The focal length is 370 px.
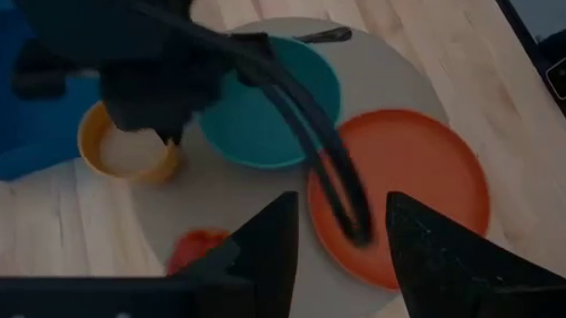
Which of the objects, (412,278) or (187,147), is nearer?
(412,278)

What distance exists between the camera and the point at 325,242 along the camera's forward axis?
1.253ft

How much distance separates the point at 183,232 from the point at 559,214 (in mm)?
429

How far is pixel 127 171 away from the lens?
368 mm

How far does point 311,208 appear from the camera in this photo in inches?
15.72

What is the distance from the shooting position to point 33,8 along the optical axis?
0.509ft

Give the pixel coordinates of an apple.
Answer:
[195, 248]

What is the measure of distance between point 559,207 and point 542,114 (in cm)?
12.0

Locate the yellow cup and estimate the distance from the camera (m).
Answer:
(122, 155), 0.378 m

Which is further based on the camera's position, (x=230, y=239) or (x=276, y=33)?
(x=276, y=33)

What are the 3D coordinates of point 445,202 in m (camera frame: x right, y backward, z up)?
(0.183, -0.399, -0.049)

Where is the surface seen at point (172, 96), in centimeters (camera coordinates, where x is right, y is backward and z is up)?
(-6.5, -22.2, 3.7)

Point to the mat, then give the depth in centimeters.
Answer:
[404, 80], 45.5 centimeters

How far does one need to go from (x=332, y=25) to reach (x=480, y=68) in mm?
206

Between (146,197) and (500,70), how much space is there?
0.47m

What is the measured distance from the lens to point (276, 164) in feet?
1.29

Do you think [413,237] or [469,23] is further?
[469,23]

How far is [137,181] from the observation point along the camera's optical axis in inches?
16.50

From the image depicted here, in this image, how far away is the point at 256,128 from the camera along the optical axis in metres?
0.42

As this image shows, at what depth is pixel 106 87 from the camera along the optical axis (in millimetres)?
216
